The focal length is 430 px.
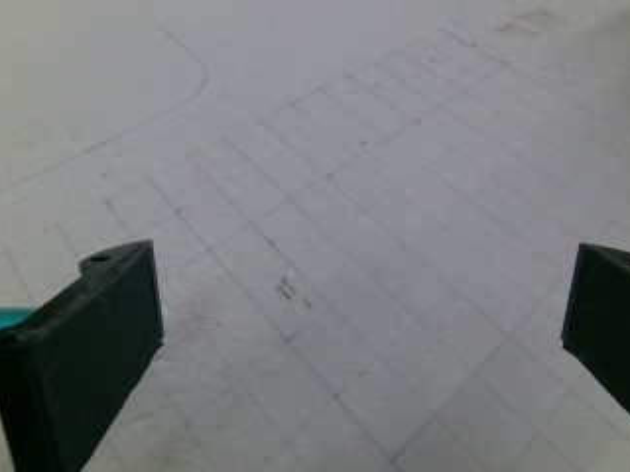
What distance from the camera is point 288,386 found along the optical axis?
13.5 cm

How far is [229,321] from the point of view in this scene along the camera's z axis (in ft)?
0.480

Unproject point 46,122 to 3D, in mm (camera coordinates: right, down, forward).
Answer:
(-126, -53, 200)

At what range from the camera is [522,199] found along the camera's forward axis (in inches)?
7.23

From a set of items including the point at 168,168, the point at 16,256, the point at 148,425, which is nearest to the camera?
the point at 148,425

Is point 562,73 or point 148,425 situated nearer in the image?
point 148,425

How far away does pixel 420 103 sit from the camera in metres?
0.218

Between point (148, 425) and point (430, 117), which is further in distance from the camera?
point (430, 117)

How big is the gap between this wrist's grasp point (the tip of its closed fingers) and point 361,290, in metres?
0.044

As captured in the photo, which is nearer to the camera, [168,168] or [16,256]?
[16,256]

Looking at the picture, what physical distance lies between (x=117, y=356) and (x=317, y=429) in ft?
0.236

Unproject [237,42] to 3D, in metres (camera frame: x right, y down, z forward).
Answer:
(-0.044, -0.110, 0.243)

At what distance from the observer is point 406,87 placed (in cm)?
22.6

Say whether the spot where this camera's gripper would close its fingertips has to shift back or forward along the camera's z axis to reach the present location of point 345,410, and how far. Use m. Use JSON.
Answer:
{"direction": "forward", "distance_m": 0.018}

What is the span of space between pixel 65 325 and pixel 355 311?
0.102 m

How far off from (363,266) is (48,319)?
0.114 metres

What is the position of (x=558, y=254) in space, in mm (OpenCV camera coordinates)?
(97, 7, 168)

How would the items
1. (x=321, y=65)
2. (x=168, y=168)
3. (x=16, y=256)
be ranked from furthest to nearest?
(x=321, y=65), (x=168, y=168), (x=16, y=256)

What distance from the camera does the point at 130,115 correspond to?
20.5 cm

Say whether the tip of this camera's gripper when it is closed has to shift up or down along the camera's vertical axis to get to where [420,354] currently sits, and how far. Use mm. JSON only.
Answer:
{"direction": "down", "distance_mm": 32}

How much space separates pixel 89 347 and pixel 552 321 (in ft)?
0.482

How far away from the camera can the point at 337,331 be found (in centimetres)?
14.6

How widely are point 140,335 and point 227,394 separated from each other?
0.053m

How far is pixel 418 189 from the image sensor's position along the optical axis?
0.184m

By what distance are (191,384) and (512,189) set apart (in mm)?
152

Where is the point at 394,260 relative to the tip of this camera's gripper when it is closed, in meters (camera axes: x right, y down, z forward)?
(0.020, 0.002, 0.050)

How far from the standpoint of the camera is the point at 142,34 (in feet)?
0.801
